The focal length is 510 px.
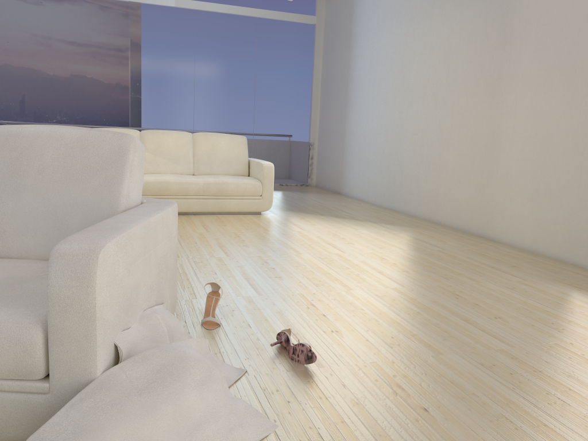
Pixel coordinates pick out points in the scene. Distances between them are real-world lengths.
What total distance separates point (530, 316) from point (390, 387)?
1215mm

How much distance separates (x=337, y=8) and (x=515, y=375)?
7252 millimetres

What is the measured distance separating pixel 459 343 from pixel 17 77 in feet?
40.7

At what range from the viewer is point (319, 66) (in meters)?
8.70

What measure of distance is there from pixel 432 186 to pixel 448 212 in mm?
410

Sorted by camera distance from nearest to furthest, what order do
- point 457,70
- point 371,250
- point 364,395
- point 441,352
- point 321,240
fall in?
point 364,395
point 441,352
point 371,250
point 321,240
point 457,70

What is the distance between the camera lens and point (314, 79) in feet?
28.6

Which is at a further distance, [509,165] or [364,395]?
[509,165]

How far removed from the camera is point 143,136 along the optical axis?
567 centimetres

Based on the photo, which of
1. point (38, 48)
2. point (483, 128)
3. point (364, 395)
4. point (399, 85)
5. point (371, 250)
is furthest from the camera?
point (38, 48)

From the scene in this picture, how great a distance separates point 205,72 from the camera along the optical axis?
816 cm

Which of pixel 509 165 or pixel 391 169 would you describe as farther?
pixel 391 169

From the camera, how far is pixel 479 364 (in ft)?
6.64

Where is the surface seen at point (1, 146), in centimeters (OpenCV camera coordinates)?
(-107, -27, 186)

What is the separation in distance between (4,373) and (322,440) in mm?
872

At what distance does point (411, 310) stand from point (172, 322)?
54.0 inches

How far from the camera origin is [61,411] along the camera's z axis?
1.20 m

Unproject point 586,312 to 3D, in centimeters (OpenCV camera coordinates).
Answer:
(158, 49, 275)

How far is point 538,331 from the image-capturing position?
2.43m

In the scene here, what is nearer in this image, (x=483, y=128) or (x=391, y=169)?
(x=483, y=128)

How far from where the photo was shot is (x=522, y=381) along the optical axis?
1897mm

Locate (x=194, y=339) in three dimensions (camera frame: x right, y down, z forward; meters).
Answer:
(-0.31, 0.37, 1.58)

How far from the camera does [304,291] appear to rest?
2866 mm
